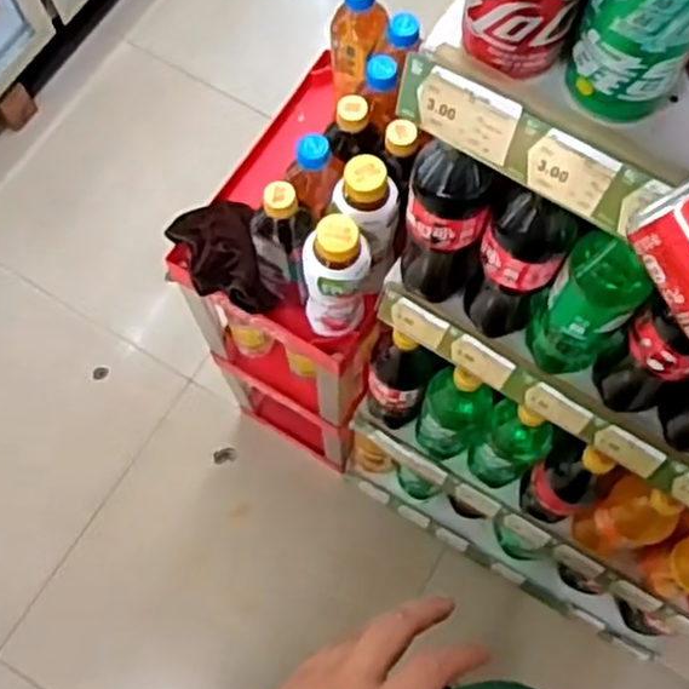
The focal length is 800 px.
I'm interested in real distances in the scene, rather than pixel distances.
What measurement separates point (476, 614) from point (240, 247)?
3.083 feet

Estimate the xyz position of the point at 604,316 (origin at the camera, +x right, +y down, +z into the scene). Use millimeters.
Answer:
(193, -20, 583)

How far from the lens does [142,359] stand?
65.88 inches

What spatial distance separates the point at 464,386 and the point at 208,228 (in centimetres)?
36.2

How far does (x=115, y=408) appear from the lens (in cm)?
164.9

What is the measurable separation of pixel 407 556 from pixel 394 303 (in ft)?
3.003

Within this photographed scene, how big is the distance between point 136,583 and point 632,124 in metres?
1.355

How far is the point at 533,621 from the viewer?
145.1cm

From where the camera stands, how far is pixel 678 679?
1358 millimetres

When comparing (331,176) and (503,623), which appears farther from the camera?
(503,623)

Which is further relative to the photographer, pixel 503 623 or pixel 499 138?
pixel 503 623

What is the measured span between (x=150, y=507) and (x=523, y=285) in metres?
1.165

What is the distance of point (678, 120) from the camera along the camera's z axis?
1.384 ft

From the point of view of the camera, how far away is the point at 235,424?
160.1 centimetres

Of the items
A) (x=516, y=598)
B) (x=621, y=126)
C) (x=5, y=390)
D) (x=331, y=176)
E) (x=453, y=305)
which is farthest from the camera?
(x=5, y=390)

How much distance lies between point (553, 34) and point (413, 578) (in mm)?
1287

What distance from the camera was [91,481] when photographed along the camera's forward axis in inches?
63.03

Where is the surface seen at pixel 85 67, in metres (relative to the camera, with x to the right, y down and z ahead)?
(-0.587, -0.631, 1.850)

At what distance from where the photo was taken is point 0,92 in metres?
1.774

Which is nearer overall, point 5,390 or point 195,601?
point 195,601

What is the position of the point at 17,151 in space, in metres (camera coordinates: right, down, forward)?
(-0.727, -0.430, 1.824)

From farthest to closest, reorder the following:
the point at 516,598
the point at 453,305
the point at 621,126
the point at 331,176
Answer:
1. the point at 516,598
2. the point at 331,176
3. the point at 453,305
4. the point at 621,126

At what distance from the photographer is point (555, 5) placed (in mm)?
380
